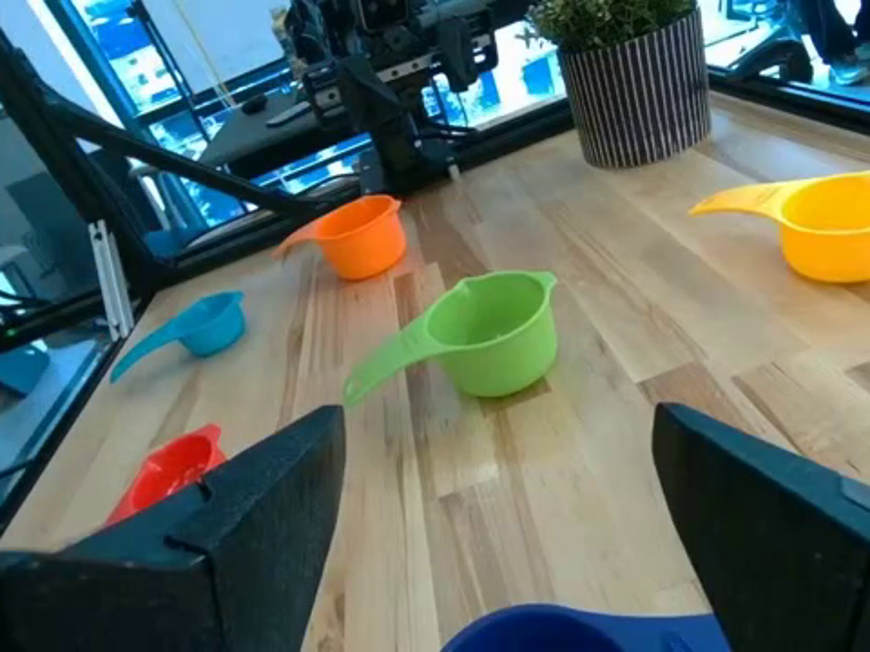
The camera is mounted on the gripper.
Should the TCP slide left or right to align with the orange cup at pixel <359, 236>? left
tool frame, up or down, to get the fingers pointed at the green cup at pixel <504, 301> down
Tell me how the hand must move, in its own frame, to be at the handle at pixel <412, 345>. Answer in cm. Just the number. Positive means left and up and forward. (+3.3, -7.9, +23.3)
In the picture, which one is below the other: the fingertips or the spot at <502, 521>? The spot at <502, 521>
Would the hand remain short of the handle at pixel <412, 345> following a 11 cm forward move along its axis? Yep
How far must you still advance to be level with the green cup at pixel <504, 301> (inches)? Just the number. 10.6
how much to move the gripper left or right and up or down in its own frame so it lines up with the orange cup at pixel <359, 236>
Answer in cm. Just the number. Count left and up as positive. (+9.2, -5.4)
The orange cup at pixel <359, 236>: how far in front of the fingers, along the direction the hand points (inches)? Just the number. 17.0
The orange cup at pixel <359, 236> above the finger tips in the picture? Yep
